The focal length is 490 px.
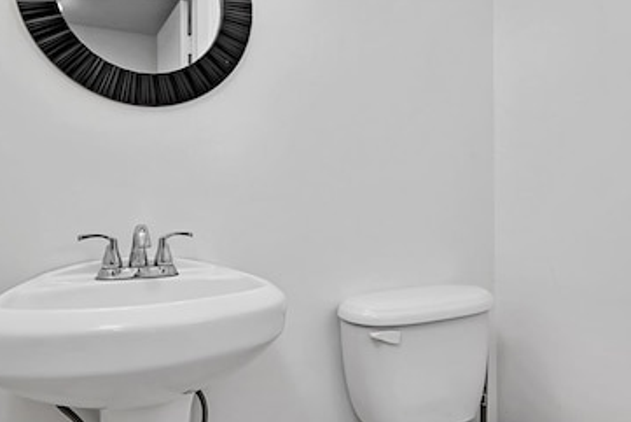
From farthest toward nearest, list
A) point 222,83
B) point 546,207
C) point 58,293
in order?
point 546,207, point 222,83, point 58,293

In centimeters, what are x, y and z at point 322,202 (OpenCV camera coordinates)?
(2, -2, 132)

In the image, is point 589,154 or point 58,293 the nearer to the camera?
point 58,293

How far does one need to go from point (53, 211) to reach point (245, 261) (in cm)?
44

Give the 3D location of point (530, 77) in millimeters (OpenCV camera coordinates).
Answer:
(653, -400, 1491)

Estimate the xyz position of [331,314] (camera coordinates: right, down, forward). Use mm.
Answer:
(44, 284, 1332)

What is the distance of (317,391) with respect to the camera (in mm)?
1318

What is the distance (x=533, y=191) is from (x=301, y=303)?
79 centimetres

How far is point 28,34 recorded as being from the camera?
104cm

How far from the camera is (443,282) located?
1.49 metres

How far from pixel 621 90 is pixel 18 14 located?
142 cm

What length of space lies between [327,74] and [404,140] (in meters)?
0.30

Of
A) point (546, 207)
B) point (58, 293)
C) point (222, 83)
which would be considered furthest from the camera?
point (546, 207)

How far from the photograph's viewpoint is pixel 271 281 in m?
1.26

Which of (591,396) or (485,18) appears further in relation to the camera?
(485,18)

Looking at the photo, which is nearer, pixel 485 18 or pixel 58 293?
pixel 58 293

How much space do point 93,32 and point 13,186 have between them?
1.22 feet

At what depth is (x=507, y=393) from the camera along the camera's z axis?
155 centimetres

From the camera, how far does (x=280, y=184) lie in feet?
4.17

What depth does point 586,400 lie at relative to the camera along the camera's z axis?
51.9 inches

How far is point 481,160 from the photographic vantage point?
158cm

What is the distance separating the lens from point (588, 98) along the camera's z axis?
134 cm

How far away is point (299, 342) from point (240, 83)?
26.9 inches
